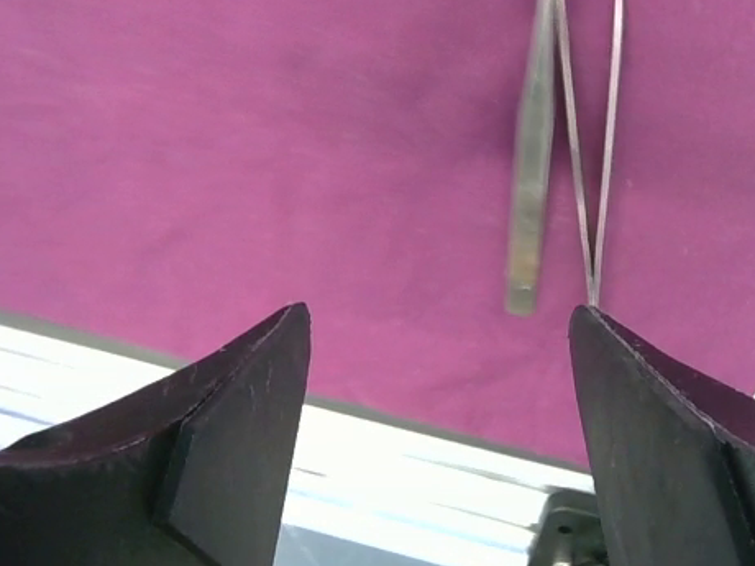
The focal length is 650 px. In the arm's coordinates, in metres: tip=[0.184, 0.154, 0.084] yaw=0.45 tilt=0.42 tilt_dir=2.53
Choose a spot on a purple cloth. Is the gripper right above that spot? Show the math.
Purple cloth: at (235, 84)
Where the gripper would land: (490, 187)
Offset right in the picture ≈ -0.085 m
Offset up in the picture ≈ 0.030 m
Picture right, in the arm's axes = (cos(yaw), sin(yaw)) = (cos(0.45), sin(0.45)) = (0.900, 0.435)
Picture up, in the arm's axes = (-sin(yaw), cos(yaw)) = (-0.435, 0.900)
Move = offset right · picture right + offset up · picture up = -0.085 · (0.900, 0.435) + 0.030 · (-0.435, 0.900) = (-0.090, -0.010) m
Goal = tip + move = (0.184, 0.154) + (-0.090, -0.010) = (0.094, 0.144) m
Distance to move = √((-0.090)² + (-0.010)²) = 0.091 m
Lined up (within 0.02 m)? 0.091 ≥ 0.02, so no
